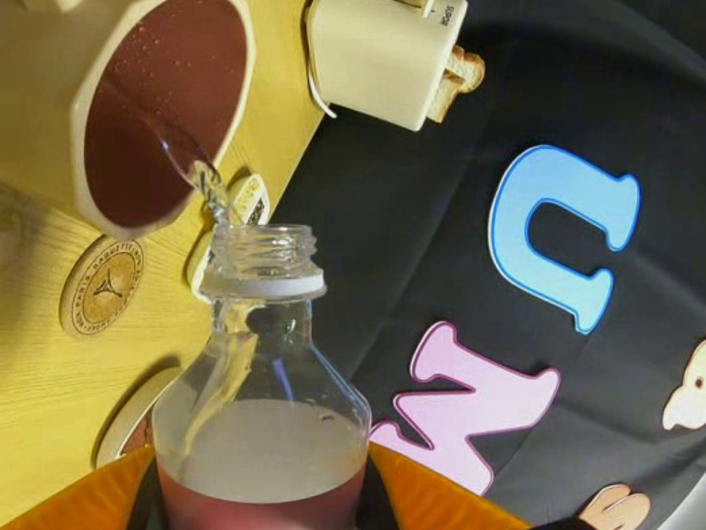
Is there a small round wooden coaster in this image?
Yes.
What depth would a depth sensor at the camera report for the black cloth wall at [610, 96]?
0.768 m.
